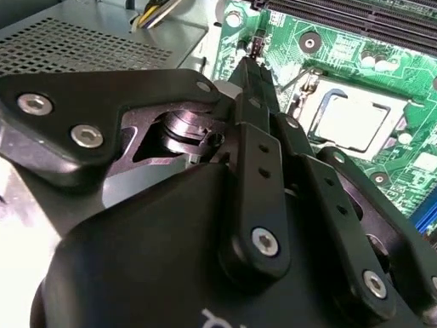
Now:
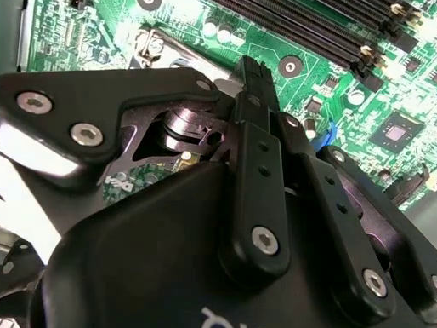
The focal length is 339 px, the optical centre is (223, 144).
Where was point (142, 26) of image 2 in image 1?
[303, 66]
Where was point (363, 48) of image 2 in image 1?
out of view
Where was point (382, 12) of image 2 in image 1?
out of view
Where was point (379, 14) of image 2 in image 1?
out of view
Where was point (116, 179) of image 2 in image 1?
hidden
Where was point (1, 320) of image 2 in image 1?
hidden
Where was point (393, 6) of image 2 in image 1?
out of view
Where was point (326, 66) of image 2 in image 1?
out of view
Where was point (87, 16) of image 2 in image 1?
hidden
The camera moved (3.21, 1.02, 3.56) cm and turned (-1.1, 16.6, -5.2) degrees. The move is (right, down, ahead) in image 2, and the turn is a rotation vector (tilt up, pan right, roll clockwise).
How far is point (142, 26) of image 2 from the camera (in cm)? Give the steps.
Match in image 1: (303, 66)
Lens distortion: small
With the camera's turn undone = (303, 66) rotated by (1.1, -16.6, 5.2) degrees = (210, 64)
Shift in x = 210 - 142 = 68 px
Pixels from centre = 210 - 223 = -13 px
Depth = (focal length * move right - pixels from centre * move ahead) / shift = (339 * 3.21 - (-13) * 3.56) / 68 = (1088.19 - (-46.28)) / 68 = 1134.47 / 68 = 16.7 cm
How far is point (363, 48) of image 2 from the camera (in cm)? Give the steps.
Match in image 1: out of view, so can't triangulate
Estimated depth: about 15.5 cm
